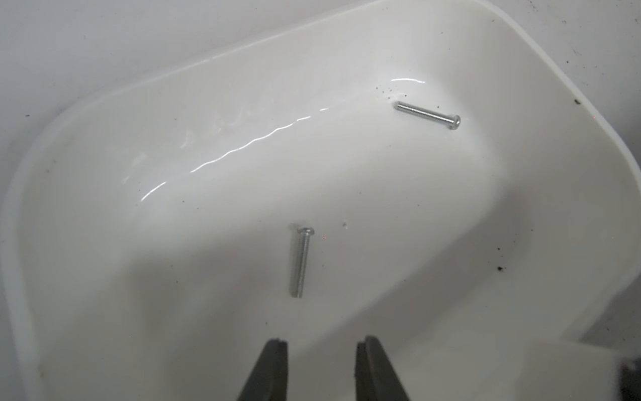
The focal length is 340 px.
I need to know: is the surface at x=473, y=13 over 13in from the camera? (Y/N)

N

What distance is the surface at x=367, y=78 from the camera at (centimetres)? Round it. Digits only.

23

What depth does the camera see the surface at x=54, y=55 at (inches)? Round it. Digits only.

8

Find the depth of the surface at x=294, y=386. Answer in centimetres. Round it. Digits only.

17

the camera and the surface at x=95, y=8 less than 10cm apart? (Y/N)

N

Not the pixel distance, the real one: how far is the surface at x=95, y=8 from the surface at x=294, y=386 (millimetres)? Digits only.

256

